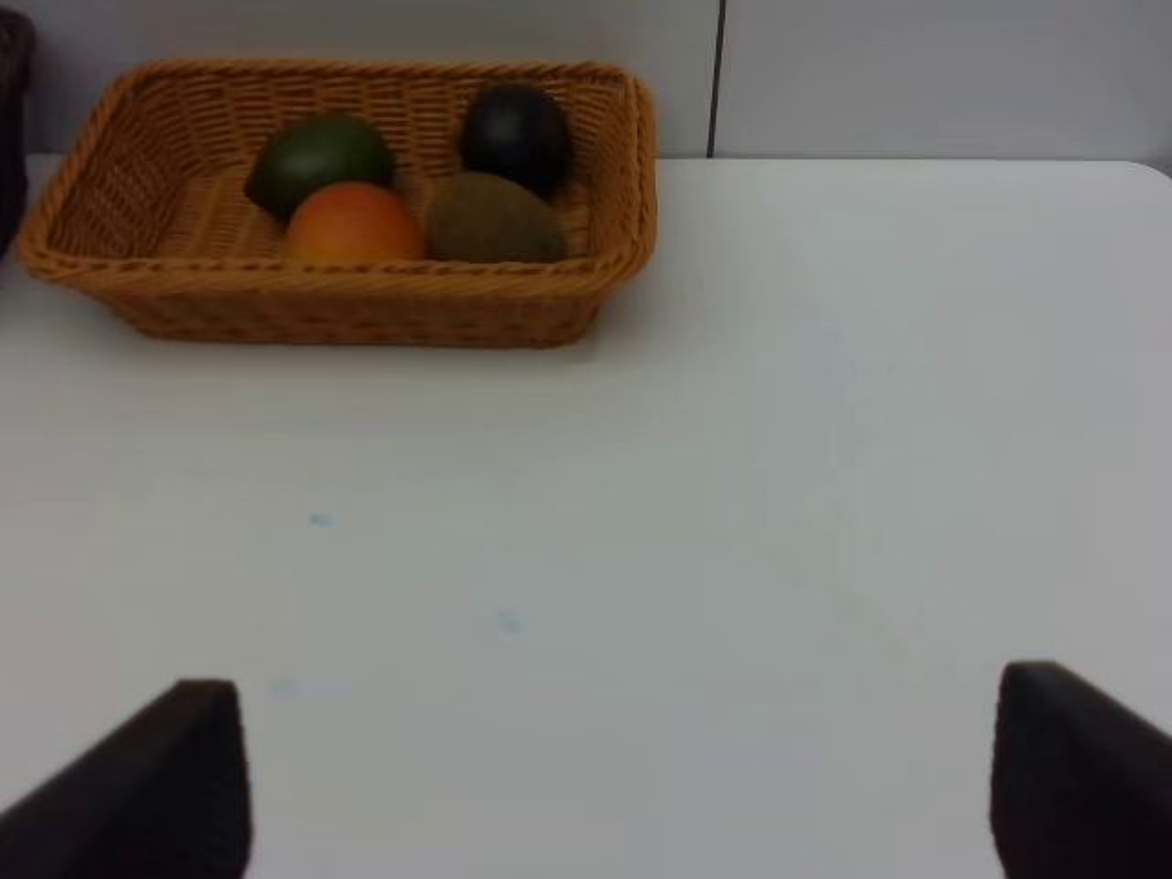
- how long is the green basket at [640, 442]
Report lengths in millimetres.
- Not in view.
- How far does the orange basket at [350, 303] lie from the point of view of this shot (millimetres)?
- 465 mm.
